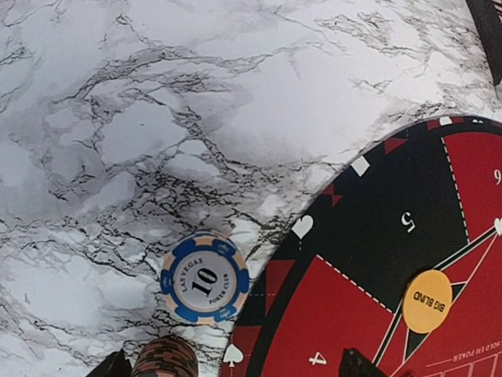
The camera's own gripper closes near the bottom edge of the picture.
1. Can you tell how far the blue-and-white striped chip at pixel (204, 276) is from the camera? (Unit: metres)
0.135m
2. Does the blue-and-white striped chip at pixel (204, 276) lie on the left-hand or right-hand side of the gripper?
left
